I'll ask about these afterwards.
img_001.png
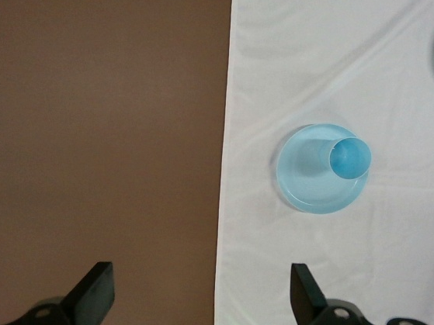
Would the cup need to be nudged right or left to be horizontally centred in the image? left
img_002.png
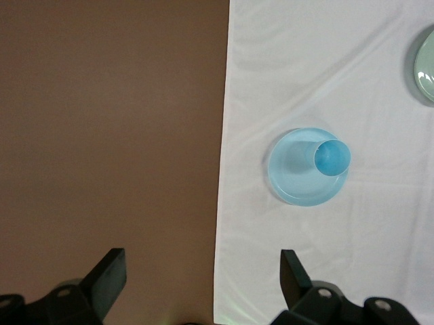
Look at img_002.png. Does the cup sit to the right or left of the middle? right
